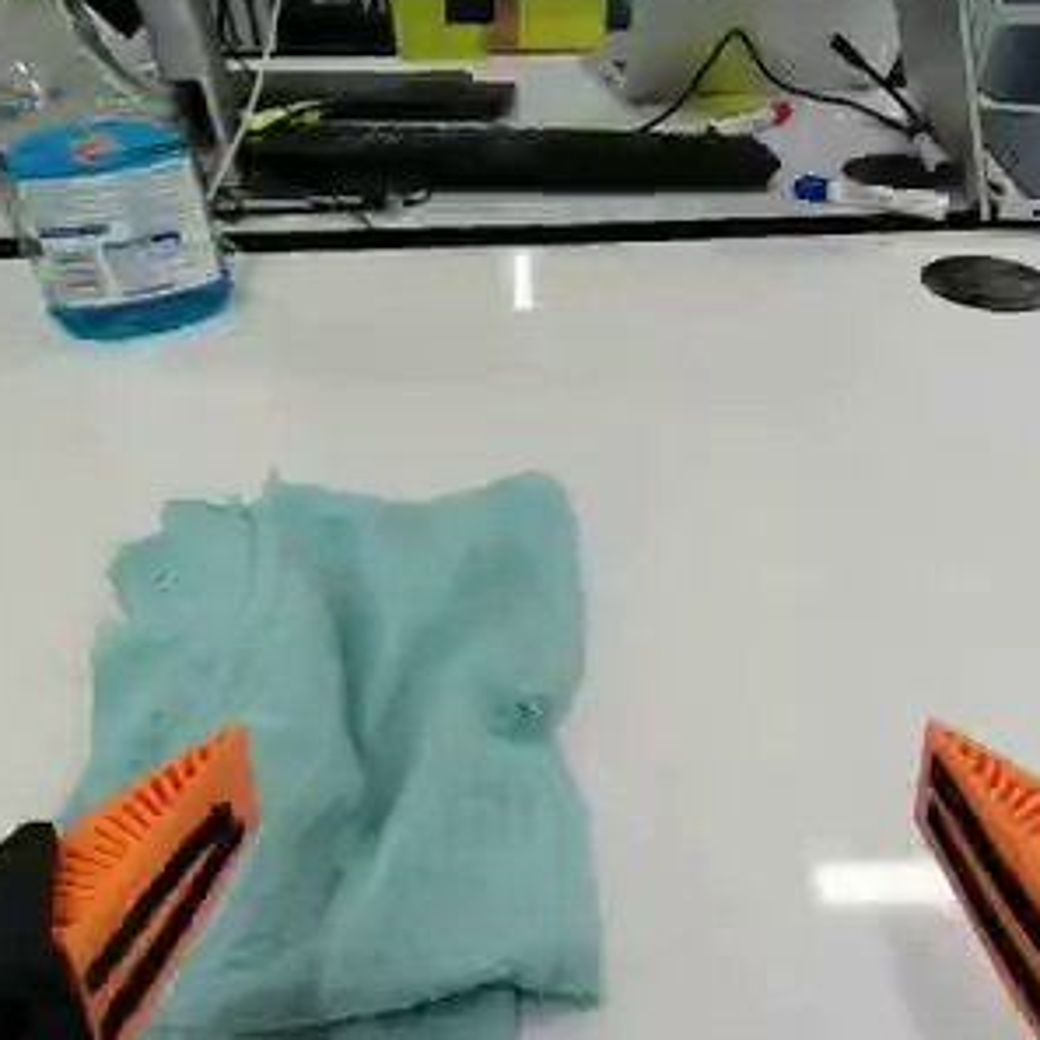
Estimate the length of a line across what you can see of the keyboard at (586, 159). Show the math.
Real size ≈ 43.7 cm
Endpoints: (243, 159), (775, 159)
Size in the image = 775 - 243 = 532 px
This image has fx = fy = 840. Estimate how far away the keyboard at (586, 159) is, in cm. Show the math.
Distance from the camera = focal length * real size / size in the image = 840 * 43.7 / 532 = 69.0 cm
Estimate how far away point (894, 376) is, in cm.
48.5
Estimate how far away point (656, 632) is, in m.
0.333
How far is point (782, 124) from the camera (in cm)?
85.2
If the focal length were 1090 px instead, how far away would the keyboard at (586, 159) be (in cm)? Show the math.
Distance from the camera = focal length * real size / size in the image = 1090 * 43.7 / 532 = 89.5 cm
